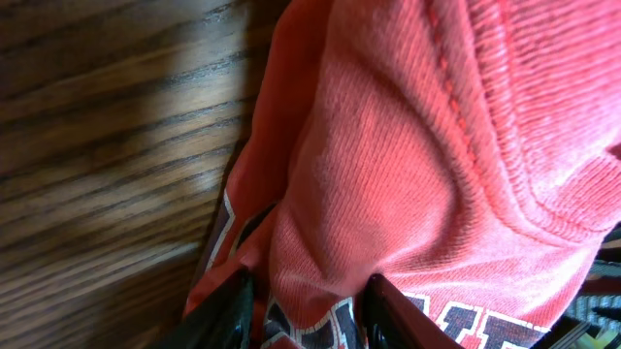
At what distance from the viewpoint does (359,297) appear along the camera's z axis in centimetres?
8.7

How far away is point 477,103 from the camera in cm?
6.1

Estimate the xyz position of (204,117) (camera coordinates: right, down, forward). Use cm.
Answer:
(-2.9, -1.6, 8.5)

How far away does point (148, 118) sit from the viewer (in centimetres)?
7.9

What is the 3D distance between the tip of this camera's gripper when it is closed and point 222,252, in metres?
0.03

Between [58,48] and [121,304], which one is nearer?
[58,48]

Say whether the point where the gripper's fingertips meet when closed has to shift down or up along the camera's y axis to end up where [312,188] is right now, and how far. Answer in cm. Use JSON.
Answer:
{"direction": "up", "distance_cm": 3.1}

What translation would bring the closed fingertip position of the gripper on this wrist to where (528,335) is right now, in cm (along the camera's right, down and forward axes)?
(9.0, 3.2, 3.2)

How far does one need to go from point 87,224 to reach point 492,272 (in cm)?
12.3

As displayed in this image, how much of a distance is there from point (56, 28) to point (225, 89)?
0.119 ft

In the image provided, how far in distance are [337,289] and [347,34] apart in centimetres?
6.1

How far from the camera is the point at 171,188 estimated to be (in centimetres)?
9.0

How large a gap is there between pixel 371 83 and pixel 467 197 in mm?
36

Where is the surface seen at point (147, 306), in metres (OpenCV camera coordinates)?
(-0.055, 0.044, 0.104)

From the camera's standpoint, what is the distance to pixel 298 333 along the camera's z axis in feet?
0.28

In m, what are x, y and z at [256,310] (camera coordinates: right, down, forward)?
(-0.016, 0.040, 0.092)

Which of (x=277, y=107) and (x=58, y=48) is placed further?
(x=277, y=107)

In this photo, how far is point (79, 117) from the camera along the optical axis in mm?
72

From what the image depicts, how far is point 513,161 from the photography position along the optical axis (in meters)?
0.07

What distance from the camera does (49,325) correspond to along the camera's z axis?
9.2 centimetres

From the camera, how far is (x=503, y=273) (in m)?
0.10

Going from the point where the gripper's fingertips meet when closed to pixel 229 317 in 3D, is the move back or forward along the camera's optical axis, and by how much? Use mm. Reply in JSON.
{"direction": "back", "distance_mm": 24}

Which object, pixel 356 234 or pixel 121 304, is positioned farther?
pixel 121 304

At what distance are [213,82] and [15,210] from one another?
2.23 inches

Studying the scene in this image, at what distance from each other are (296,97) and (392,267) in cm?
5.5
